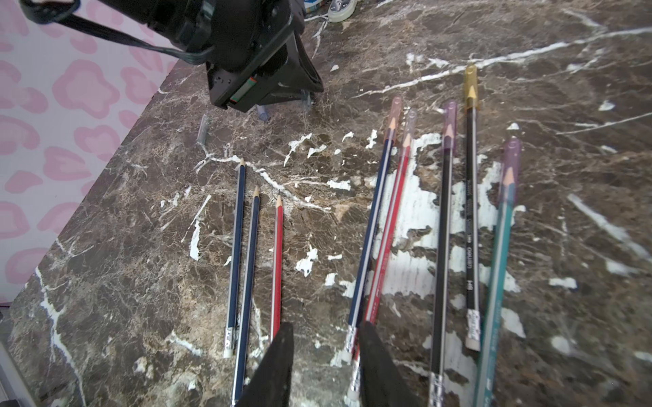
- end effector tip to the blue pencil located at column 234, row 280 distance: 12.7 cm.
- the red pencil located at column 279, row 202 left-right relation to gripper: Left.
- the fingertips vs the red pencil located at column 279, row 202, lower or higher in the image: Lower.
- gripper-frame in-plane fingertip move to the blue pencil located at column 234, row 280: Left: 7.8 cm, down: 5.4 cm.
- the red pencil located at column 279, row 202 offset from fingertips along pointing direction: 13.2 cm.
